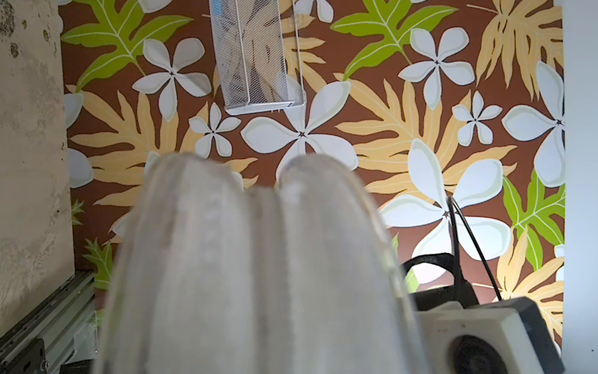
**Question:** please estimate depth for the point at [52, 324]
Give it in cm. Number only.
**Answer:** 54.9

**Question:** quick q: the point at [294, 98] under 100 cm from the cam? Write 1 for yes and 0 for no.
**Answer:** 1

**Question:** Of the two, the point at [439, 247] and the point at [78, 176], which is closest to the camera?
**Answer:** point at [78, 176]

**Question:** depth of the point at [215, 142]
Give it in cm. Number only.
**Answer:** 71.1

